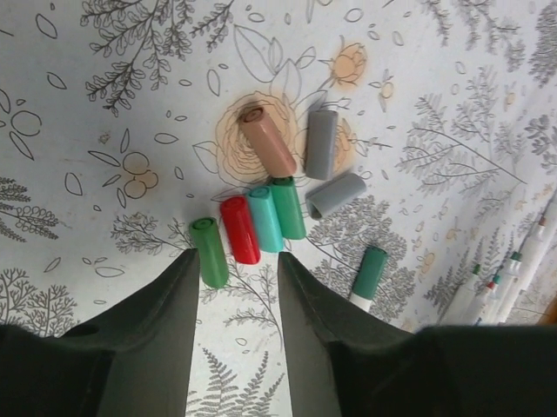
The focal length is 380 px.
(1) The spot at x=341, y=288 vs the spot at x=423, y=54: how much deeper into the scene is the first in millimeters? Answer in JSON.
Solution: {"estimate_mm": 36}
(2) Determine whether the spot at x=397, y=88 is positioned at a distance of less than 140 millimeters from the camera. Answer in JSON.
Solution: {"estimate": false}
(3) Who's closer to the camera, the spot at x=147, y=230 or the spot at x=114, y=89? Answer in JSON.
Solution: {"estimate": "spot at x=114, y=89"}
(4) Quick one: the spot at x=447, y=136 or the spot at x=304, y=82, which is farther out from the camera? Answer in JSON.
Solution: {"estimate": "spot at x=447, y=136"}
